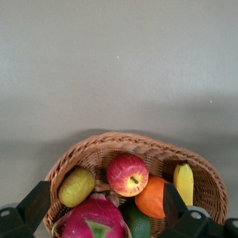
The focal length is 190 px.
Is the yellow-green fruit at (76, 187) left or right of the robot hand?
left
From the fingertips, how far forward (along the gripper axis) is the banana at (184, 182)?
0.175 metres
Relative to where the hand is now, is the apple at (127, 174) left or right?
right
